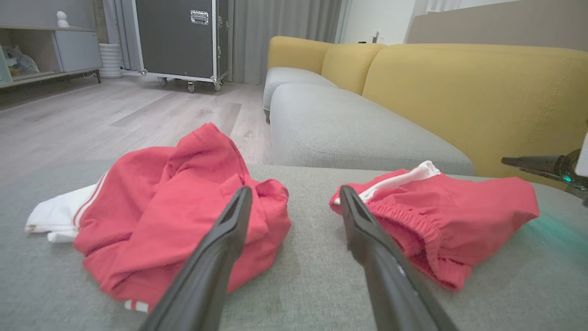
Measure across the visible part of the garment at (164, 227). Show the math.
True size ≈ 15.0 cm
Endpoints: (85, 257), (281, 184)
Size in pixels = √((281 − 85)² + (257 − 184)²) = 209 px
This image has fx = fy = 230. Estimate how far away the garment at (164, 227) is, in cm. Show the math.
Distance from the camera = focal length × true size / size in pixels = 230 × 15.0 / 209 = 16.5 cm
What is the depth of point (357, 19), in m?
2.423
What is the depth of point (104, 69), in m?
2.269
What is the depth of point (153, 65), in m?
2.087
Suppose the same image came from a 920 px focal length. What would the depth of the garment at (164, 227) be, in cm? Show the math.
Distance from the camera = focal length × true size / size in pixels = 920 × 15.0 / 209 = 66.0 cm
